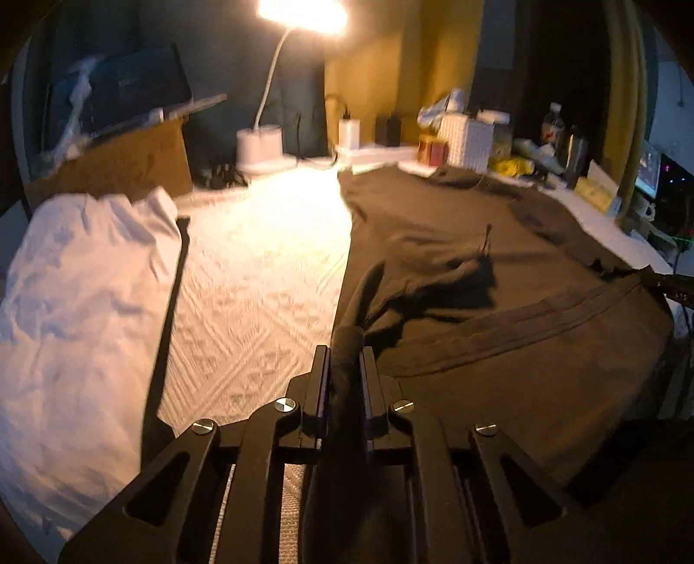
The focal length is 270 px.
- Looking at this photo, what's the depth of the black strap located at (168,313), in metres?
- I'd say 0.175 metres.
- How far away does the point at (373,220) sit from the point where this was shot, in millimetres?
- The depth is 267 millimetres.
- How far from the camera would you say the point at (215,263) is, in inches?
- Close to 8.9 inches.
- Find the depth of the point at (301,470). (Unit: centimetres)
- About 10.9 centimetres.
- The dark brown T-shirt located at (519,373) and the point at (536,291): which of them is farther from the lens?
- That would be the point at (536,291).
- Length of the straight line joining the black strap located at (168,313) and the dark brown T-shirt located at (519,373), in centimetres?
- ~25.8 centimetres
